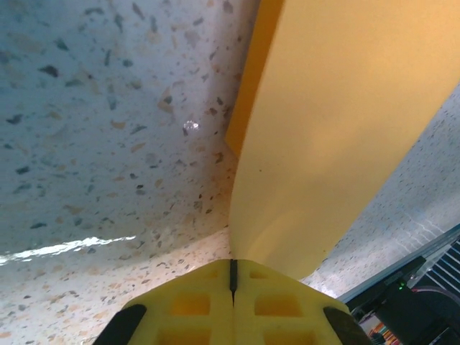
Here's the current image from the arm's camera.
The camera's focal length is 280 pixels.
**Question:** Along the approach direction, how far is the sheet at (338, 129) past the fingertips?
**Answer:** 0.027 m

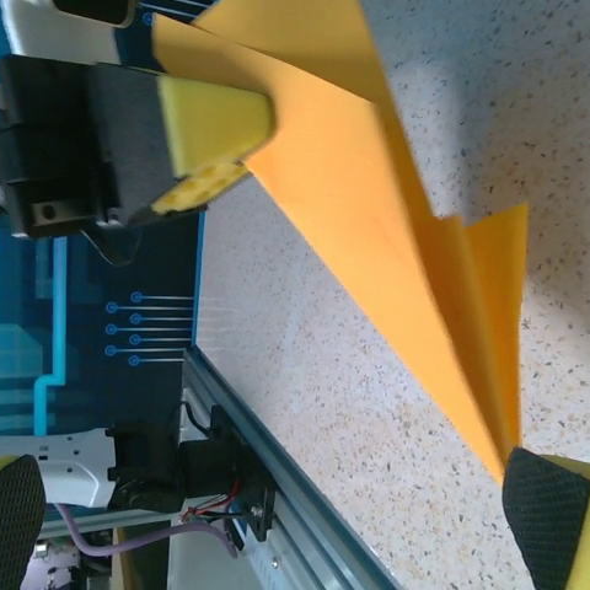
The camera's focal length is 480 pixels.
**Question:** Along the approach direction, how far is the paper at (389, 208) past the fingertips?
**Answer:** 0.081 m

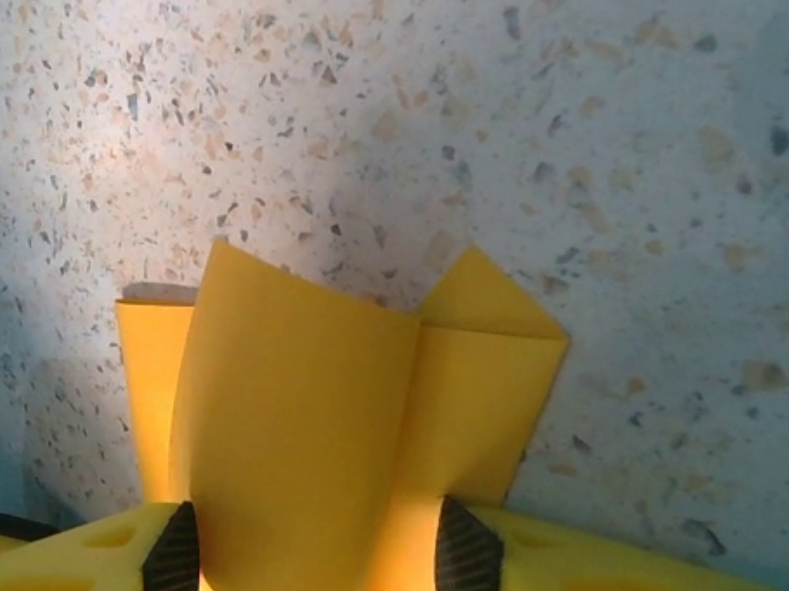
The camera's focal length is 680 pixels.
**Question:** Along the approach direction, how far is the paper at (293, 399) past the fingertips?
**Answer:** 0.012 m

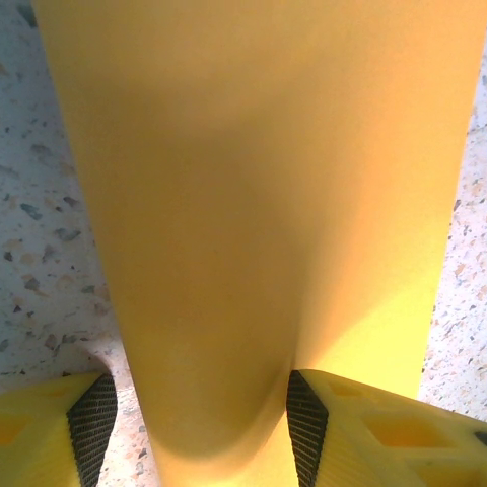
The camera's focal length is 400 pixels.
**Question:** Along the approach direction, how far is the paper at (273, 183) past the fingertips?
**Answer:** 0.009 m

